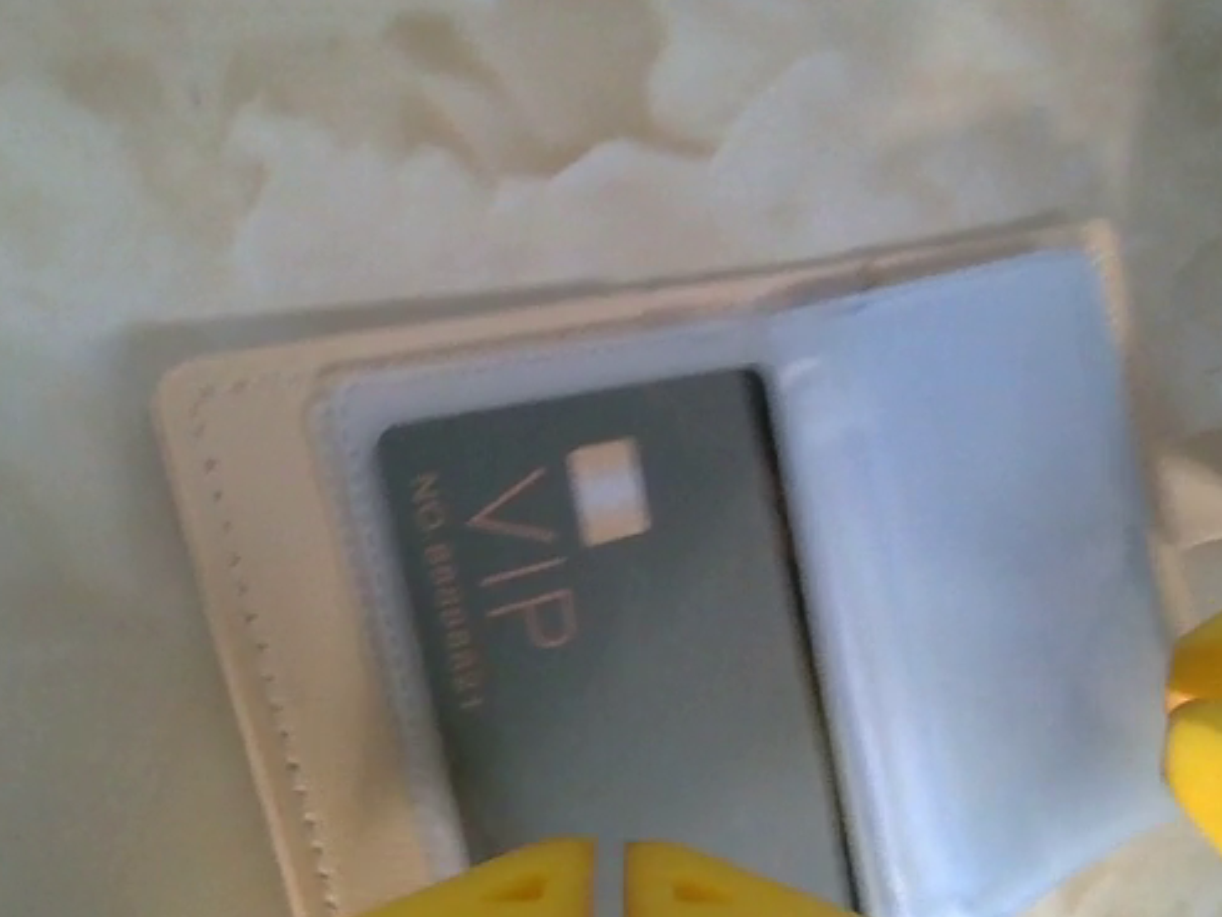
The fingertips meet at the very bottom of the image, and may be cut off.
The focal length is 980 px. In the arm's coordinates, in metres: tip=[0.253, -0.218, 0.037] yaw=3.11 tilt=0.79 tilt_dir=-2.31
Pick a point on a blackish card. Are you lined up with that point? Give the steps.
Blackish card: pixel (644, 677)
Going straight down, the gripper lands at: (523, 855)
Offset right in the image ≈ 0.014 m
Offset up in the image ≈ 0.019 m
Image right, in the arm's axes = (cos(yaw), sin(yaw)) = (cos(3.11), sin(3.11)) = (-1.000, 0.032)
Image up, in the arm's axes = (-sin(yaw), cos(yaw)) = (-0.032, -1.000)
Move = offset right * image right + offset up * image up = 0.014 * (-1.000, 0.032) + 0.019 * (-0.032, -1.000) = (-0.015, -0.019) m
Target = tip + move = (0.253, -0.218) + (-0.015, -0.019) = (0.238, -0.237) m
Length of the move = sqrt((-0.015)^2 + (-0.019)^2) = 0.024 m
Lined up (within 0.02 m)? 0.024 >= 0.02, so no
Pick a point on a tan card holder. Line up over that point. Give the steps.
Tan card holder: pixel (234, 575)
Going straight down, the gripper lands at: (523, 855)
Offset right in the image ≈ -0.031 m
Offset up in the image ≈ 0.030 m
Image right, in the arm's axes = (cos(yaw), sin(yaw)) = (cos(3.11), sin(3.11)) = (-1.000, 0.032)
Image up, in the arm's axes = (-sin(yaw), cos(yaw)) = (-0.032, -1.000)
Move = offset right * image right + offset up * image up = -0.031 * (-1.000, 0.032) + 0.030 * (-0.032, -1.000) = (0.030, -0.031) m
Target = tip + move = (0.253, -0.218) + (0.030, -0.031) = (0.283, -0.249) m
Length of the move = sqrt(0.030^2 + (-0.031)^2) = 0.043 m
Lined up before moving (within 0.02 m)? 0.043 >= 0.02, so no
